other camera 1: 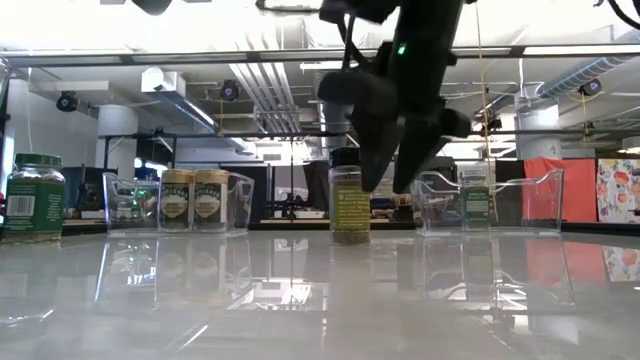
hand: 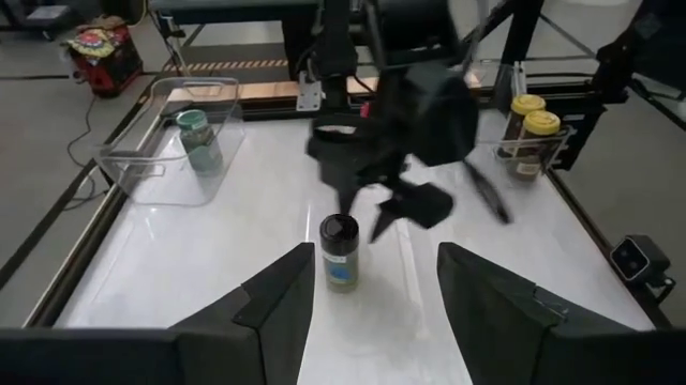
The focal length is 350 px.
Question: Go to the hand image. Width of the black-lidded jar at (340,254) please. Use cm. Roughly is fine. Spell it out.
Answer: Four centimetres.

